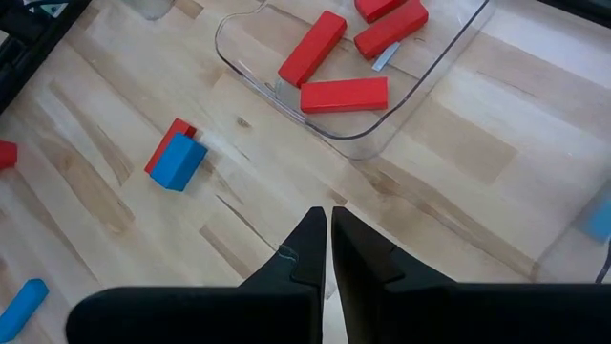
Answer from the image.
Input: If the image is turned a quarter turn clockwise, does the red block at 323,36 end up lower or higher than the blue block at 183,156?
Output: lower
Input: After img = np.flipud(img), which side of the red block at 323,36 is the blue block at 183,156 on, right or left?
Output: left
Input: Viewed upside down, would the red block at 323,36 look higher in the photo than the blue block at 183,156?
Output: no
